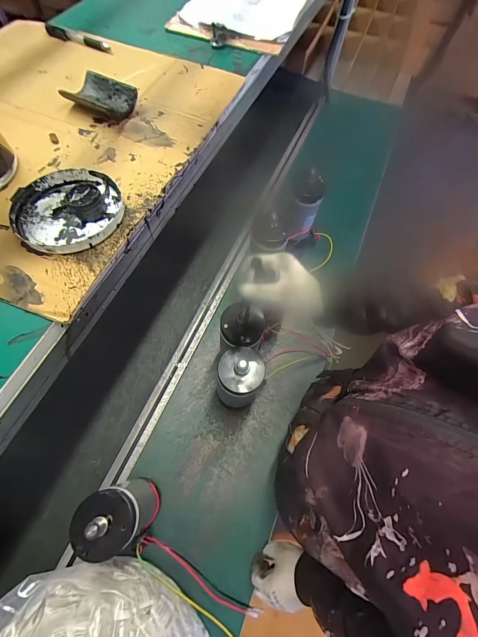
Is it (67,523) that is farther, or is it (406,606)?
(67,523)

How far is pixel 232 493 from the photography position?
1.928 feet

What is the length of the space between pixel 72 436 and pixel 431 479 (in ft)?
2.114

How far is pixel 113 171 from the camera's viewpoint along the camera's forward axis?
0.389m

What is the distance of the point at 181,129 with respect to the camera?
44.0 cm

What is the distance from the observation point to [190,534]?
0.548 metres

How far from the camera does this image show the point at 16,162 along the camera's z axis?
1.276 ft

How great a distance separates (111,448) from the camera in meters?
0.608

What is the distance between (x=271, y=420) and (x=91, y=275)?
49.0 cm

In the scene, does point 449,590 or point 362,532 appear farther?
point 362,532

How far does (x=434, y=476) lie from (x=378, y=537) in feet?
0.253

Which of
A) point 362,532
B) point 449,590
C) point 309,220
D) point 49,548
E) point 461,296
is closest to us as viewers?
point 449,590

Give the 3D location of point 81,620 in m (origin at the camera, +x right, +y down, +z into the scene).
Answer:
(-0.240, 0.459, 0.439)

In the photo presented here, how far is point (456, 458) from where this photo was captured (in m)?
0.193

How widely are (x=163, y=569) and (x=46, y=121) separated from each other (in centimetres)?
77.2

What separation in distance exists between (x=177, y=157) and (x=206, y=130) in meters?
0.090

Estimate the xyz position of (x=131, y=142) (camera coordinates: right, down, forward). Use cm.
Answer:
(-15.9, -25.9, 42.5)

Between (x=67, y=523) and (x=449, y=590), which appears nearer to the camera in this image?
(x=449, y=590)

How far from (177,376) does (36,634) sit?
1.439 feet

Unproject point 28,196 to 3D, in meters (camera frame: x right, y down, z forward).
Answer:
(-0.259, -0.150, 0.356)

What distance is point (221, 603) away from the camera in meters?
0.498

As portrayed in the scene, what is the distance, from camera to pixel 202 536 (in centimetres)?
54.9

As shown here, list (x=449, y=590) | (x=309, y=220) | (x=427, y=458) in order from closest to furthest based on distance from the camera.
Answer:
(x=449, y=590), (x=427, y=458), (x=309, y=220)
